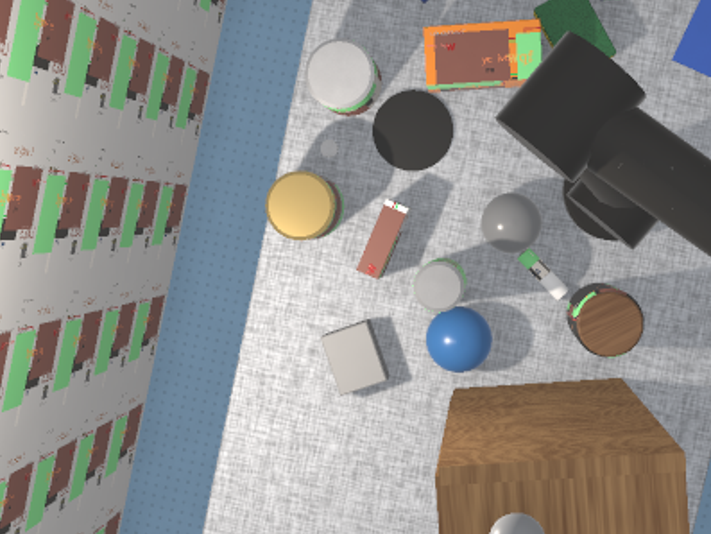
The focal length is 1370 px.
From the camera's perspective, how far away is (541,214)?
1.538 metres

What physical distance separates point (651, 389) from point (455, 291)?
10.94 inches

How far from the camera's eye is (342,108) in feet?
4.754

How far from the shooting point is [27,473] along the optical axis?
1.878 m

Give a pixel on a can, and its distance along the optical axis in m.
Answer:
(342,77), 1.444 m

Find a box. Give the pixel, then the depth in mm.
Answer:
(480,54), 1456 mm

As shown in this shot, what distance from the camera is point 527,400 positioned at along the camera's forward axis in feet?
4.609

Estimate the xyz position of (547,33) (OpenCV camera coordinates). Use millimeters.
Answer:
(208, -254, 1501)

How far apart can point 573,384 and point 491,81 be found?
0.342m

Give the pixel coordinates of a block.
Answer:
[355, 357]

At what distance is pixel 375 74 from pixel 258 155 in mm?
1052

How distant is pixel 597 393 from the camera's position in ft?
4.656

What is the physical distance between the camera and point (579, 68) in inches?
42.99

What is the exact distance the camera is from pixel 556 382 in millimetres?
1537

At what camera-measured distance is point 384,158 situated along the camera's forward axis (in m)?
1.549

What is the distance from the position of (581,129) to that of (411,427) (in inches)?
22.07

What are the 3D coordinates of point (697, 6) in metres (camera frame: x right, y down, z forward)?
(0.374, -0.285, 1.512)
